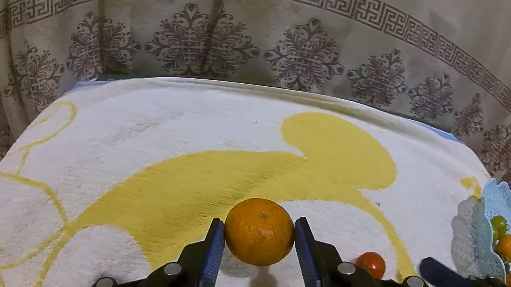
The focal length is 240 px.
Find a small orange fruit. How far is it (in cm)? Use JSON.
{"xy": [258, 228], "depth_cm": 11.3}
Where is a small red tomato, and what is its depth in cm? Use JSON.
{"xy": [368, 261], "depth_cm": 15.0}
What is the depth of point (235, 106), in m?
0.28
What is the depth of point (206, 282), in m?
0.08
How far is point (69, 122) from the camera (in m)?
0.21
